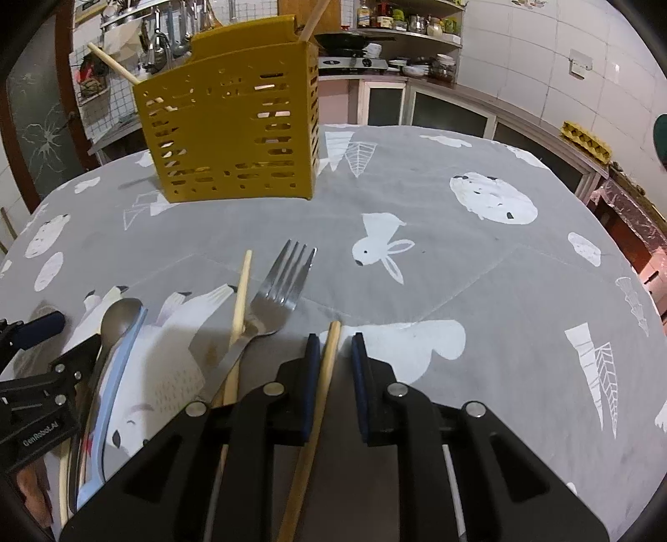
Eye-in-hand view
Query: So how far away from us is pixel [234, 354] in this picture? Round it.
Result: roughly 12 centimeters
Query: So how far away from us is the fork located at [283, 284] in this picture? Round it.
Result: roughly 14 centimeters
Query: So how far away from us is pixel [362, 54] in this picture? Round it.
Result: roughly 101 centimeters
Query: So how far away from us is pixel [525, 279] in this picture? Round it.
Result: roughly 15 centimeters
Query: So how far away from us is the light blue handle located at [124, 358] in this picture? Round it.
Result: roughly 11 centimeters
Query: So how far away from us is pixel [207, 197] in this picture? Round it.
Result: roughly 21 centimeters
